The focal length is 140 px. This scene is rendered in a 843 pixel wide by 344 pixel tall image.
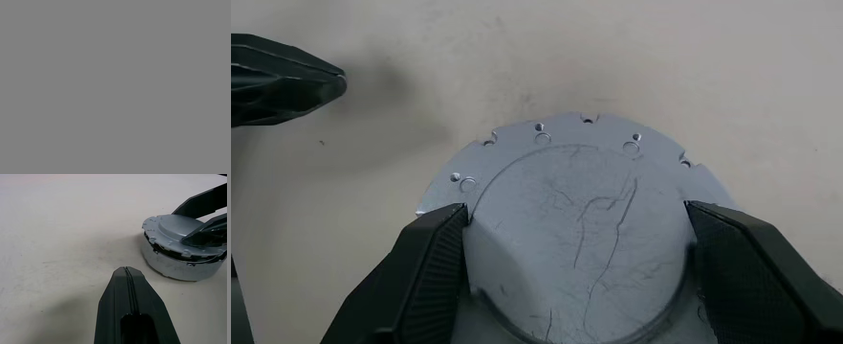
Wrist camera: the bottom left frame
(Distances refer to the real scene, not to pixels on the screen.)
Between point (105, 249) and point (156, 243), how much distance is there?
7.4cm

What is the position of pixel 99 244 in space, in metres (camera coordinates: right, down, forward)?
(-0.021, -0.021, 0.211)

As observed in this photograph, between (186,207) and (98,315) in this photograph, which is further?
(186,207)

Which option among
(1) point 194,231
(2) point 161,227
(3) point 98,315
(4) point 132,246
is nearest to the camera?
(3) point 98,315

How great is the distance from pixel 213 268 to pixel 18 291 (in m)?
0.213

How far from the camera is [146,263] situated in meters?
0.184

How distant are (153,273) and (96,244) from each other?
94mm

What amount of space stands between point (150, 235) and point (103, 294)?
114mm

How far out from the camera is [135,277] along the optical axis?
75 mm

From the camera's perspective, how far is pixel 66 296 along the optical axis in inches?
5.69

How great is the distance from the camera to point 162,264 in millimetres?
156

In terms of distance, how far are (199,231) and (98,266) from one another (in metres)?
0.117

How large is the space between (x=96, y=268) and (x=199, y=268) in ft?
0.377

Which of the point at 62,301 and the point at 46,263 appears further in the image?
the point at 46,263

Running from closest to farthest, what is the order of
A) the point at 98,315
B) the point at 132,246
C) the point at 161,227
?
1. the point at 98,315
2. the point at 161,227
3. the point at 132,246

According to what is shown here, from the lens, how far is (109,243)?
0.213 m

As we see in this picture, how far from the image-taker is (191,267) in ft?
0.476

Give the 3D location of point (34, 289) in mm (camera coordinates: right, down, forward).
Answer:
(-87, 34, 151)

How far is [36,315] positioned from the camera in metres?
0.129

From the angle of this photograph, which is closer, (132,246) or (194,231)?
(194,231)

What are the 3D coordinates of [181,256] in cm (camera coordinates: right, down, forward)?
(7.1, -0.2, 14.4)

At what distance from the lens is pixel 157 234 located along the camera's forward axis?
16.5cm

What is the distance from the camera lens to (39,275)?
6.52 inches
